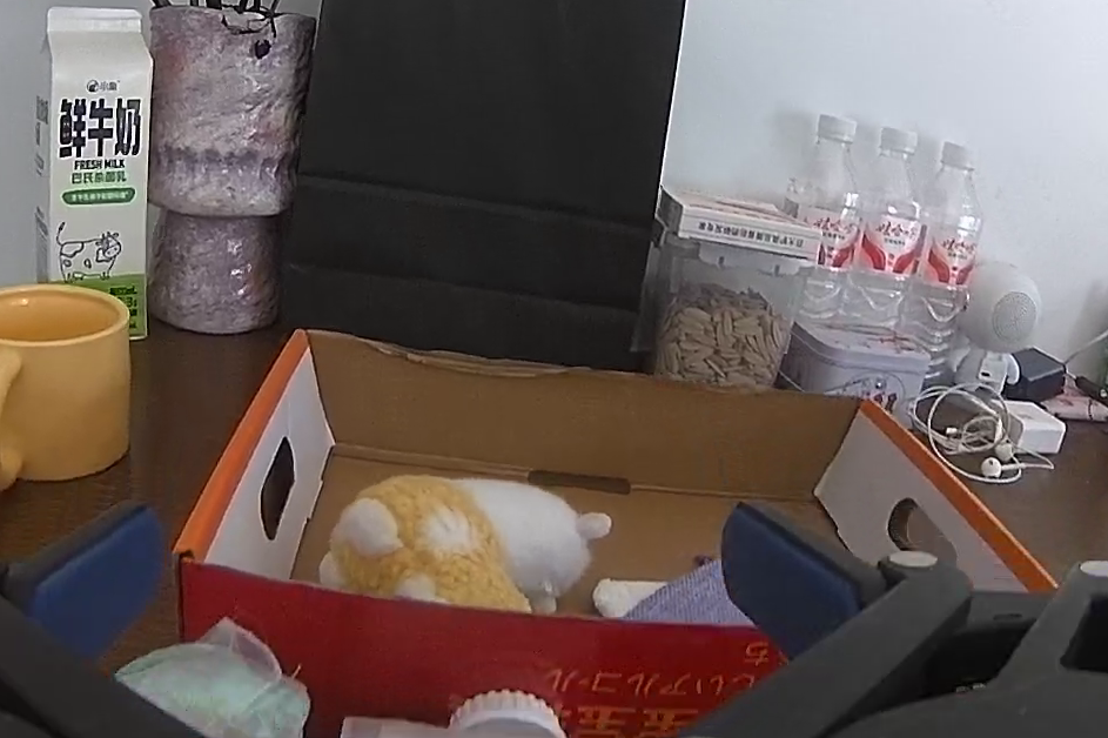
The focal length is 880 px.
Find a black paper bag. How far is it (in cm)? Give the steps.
Position in the image: (485, 143)
Edges: (314, 51), (668, 103)
Size in the image = sqrt((668 - 314)^2 + (103 - 51)^2) = 358 px
Physical size ≈ 24.8 cm
Distance = focal length * physical size / size in the image = 880 * 24.8 / 358 = 61.0 cm
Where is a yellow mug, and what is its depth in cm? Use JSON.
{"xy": [45, 384], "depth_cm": 38.9}
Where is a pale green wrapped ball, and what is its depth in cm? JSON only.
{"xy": [215, 696], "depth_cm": 21.6}
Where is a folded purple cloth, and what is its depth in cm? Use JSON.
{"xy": [685, 596], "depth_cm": 34.3}
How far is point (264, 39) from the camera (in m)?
0.579
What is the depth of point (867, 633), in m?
0.076
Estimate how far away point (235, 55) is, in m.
0.578
